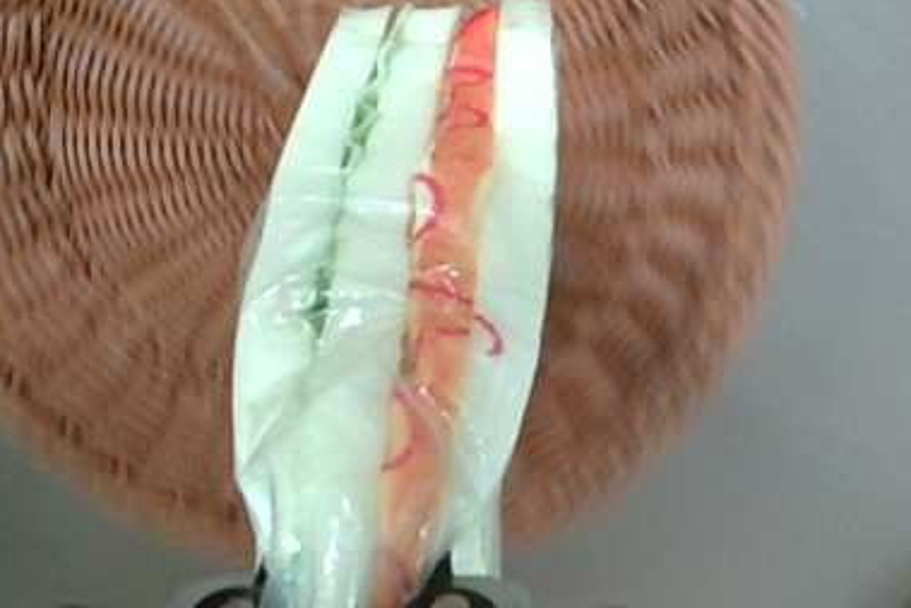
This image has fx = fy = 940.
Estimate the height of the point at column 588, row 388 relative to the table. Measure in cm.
3.9 centimeters
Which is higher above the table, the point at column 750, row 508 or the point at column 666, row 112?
the point at column 666, row 112
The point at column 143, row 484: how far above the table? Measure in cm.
4.9 centimeters
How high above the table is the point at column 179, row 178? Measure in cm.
1.5 centimeters
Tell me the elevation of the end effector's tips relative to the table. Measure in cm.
19.1 centimeters
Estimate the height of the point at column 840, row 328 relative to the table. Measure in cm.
0.0 centimeters
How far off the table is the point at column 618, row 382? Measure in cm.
4.6 centimeters
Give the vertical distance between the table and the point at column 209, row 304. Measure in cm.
1.6 centimeters
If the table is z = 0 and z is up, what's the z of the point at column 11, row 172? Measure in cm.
2.3 centimeters
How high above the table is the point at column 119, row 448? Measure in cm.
4.4 centimeters
